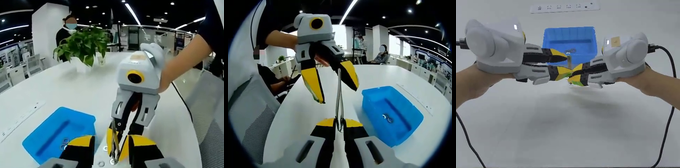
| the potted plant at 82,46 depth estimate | 22.9 inches. |
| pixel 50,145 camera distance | 7.5 inches. |
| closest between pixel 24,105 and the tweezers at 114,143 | The tweezers at 114,143. |
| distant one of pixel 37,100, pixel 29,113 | Pixel 37,100. |
